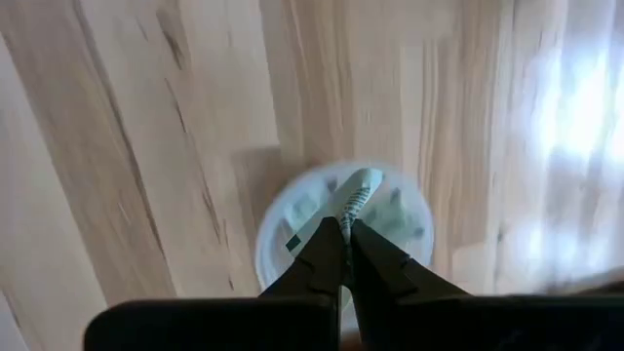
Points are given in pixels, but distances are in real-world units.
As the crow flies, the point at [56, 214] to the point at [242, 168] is 10.9cm.
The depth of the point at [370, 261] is 7.3cm.
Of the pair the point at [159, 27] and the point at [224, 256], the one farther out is the point at [224, 256].
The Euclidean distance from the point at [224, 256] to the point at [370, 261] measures 16.1cm.
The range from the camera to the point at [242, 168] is 19.9cm.
